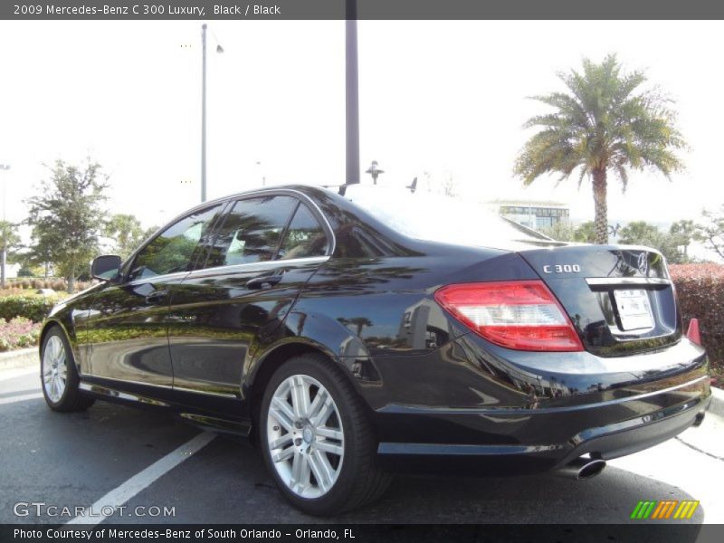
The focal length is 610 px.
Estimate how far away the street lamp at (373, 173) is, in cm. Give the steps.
Edge pixels: (374, 159), (375, 184)
Actual span ≈ 37.2 cm
Span in the image = √((375 − 374)² + (184 − 159)²) = 25 px
Distance from the camera = focal length × actual span ÷ span in the image = 610 × 37.2 ÷ 25 = 907.7 cm
